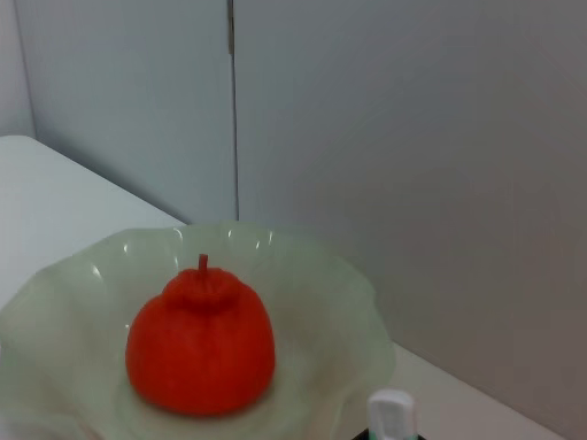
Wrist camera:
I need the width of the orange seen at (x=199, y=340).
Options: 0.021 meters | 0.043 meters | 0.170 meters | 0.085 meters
0.085 meters
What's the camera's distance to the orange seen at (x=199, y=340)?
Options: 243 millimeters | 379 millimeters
379 millimeters
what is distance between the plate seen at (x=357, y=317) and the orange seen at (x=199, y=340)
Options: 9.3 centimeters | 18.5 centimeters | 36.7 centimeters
9.3 centimeters
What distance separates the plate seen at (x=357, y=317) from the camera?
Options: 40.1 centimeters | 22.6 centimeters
40.1 centimeters
